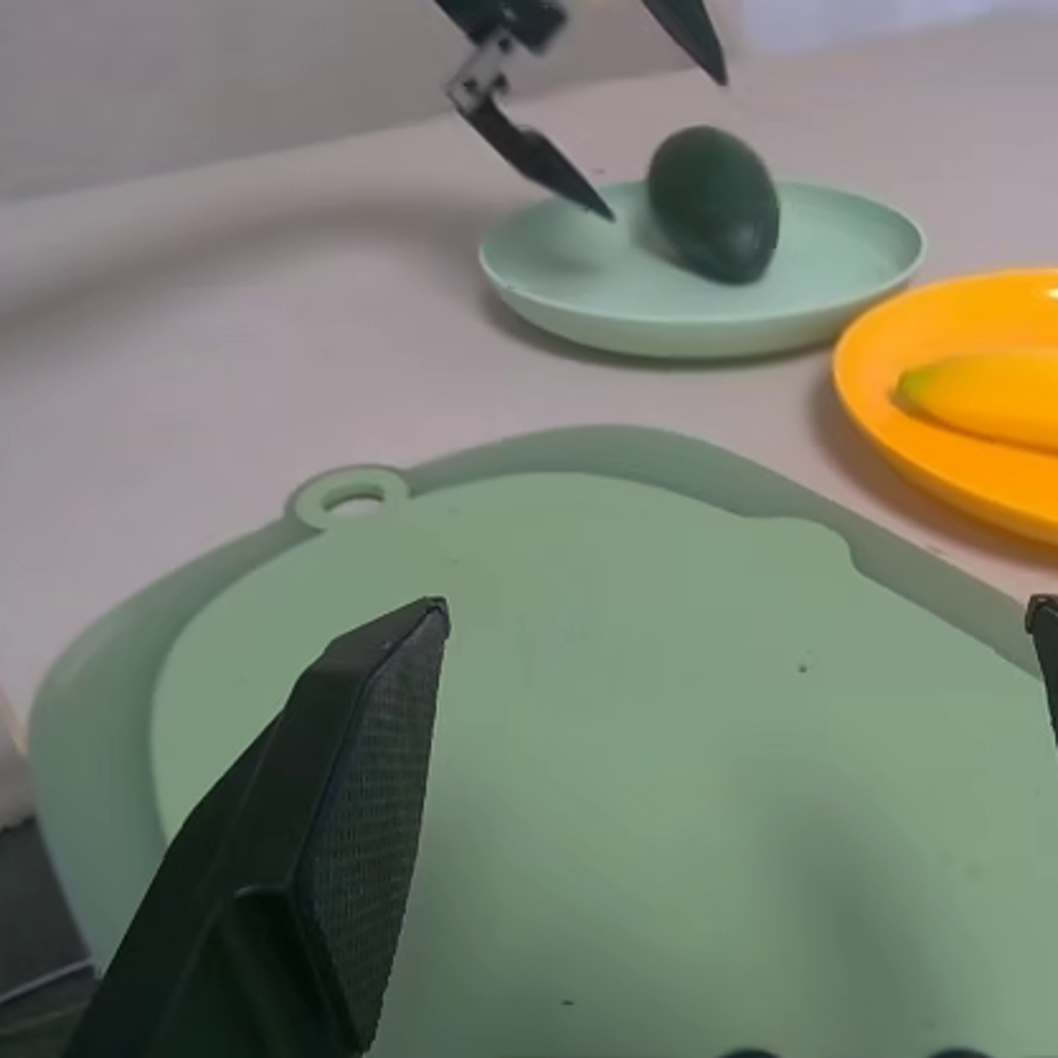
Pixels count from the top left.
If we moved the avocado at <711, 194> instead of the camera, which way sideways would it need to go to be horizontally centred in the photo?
left
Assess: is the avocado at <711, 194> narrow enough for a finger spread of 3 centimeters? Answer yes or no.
no
